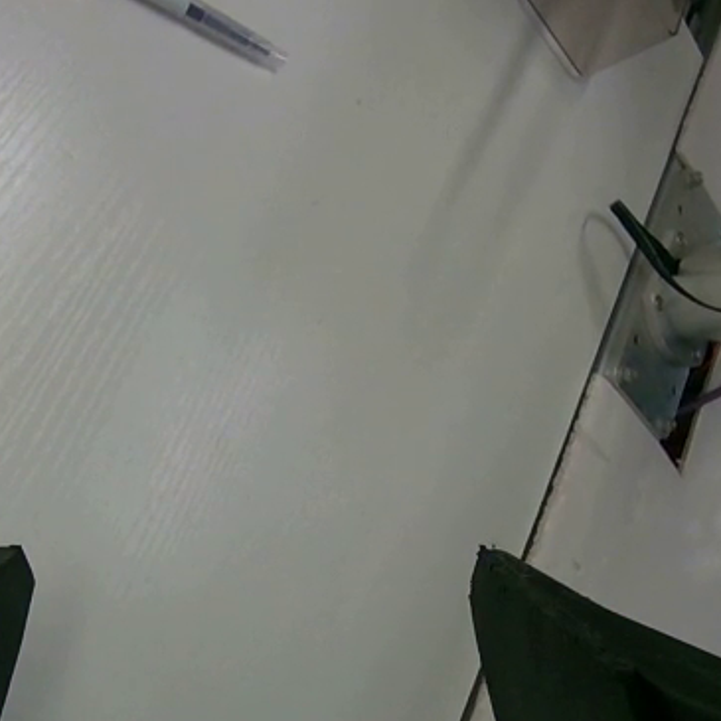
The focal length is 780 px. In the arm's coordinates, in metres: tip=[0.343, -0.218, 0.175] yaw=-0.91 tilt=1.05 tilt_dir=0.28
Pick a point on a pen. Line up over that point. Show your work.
Pen: at (220, 34)
Where the gripper would land: (14, 546)
Error right in the picture ≈ 0.084 m
Error up in the picture ≈ 0.226 m
Picture right, in the arm's axes = (cos(yaw), sin(yaw)) = (cos(-0.91), sin(-0.91)) = (0.614, -0.790)
Picture up, in the arm's axes = (-sin(yaw), cos(yaw)) = (0.790, 0.614)
Move = error right × picture right + error up × picture up = 0.084 × (0.614, -0.790) + 0.226 × (0.790, 0.614) = (0.230, 0.072) m
Goal = tip + move = (0.343, -0.218) + (0.230, 0.072) = (0.573, -0.146) m
Length of the move = √(0.230² + 0.072²) = 0.241 m
Already lined up (within 0.02 m)? 0.241 ≥ 0.02, so no
